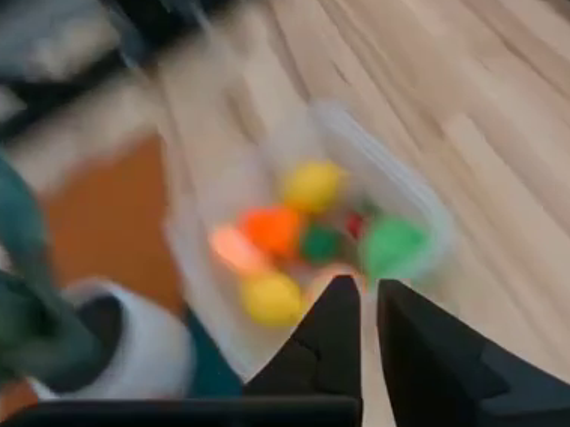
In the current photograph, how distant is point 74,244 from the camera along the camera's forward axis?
1.739ft

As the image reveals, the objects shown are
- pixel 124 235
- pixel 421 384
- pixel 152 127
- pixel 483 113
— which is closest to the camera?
pixel 421 384

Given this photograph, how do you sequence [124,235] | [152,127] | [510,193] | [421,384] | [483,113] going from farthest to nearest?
[152,127] > [124,235] > [483,113] > [510,193] > [421,384]

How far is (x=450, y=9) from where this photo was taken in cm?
46.9

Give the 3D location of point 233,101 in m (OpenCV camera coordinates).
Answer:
(-0.055, -0.121, 0.537)

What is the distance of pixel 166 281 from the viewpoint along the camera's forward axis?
0.454 metres

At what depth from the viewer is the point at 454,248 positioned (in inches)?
14.07

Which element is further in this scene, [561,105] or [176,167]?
[176,167]

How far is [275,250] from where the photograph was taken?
382 mm

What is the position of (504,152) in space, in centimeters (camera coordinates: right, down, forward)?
(17.2, -4.8, 37.6)

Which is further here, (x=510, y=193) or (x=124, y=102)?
(x=124, y=102)

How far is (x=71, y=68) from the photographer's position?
677 millimetres

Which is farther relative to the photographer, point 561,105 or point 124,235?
point 124,235

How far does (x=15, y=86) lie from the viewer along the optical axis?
0.661 m

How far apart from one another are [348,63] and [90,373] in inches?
14.16

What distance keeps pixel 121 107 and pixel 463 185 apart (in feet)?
1.417

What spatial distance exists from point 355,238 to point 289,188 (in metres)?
0.072

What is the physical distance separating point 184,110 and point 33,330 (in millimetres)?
334

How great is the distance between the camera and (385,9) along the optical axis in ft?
1.661

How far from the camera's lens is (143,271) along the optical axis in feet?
1.543

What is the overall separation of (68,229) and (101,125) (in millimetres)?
145

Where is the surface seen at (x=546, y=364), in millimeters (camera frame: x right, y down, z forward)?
(164, 95, 298)

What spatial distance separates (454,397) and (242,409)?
3.6cm
